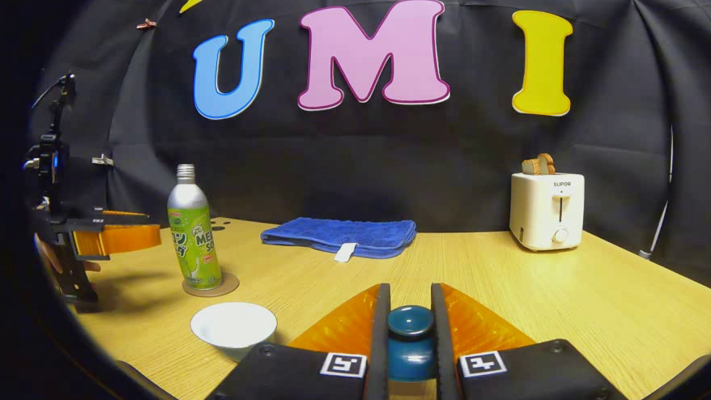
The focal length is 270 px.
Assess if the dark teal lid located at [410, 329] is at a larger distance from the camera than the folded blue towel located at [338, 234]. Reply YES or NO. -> NO
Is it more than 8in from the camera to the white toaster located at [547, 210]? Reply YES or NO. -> YES
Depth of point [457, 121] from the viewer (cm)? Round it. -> 55cm
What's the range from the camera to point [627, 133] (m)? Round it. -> 0.37m
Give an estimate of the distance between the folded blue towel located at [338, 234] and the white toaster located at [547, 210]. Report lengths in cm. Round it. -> 47cm
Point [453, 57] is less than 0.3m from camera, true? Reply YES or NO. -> NO
